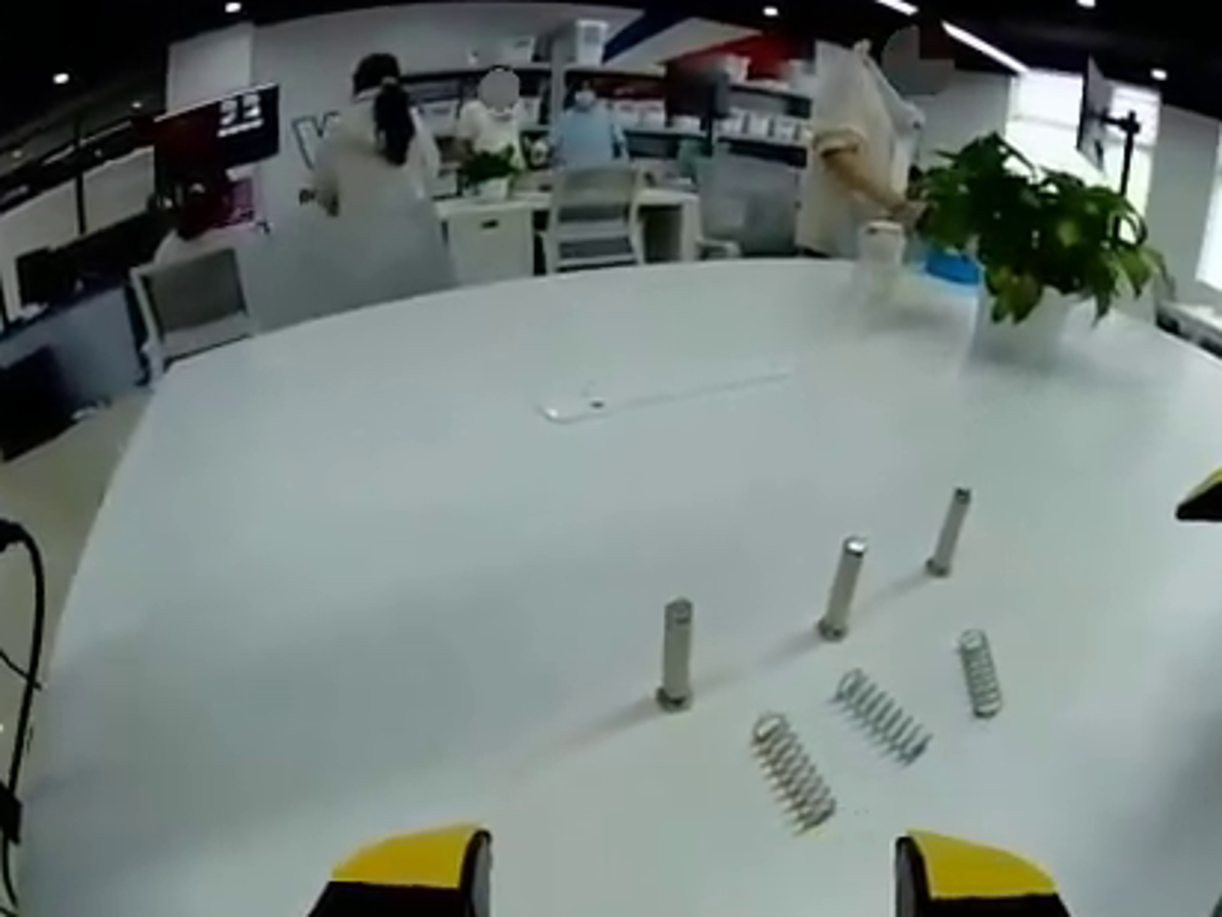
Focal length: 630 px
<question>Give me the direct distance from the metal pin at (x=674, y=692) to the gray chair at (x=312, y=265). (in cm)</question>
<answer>116.7 centimetres</answer>
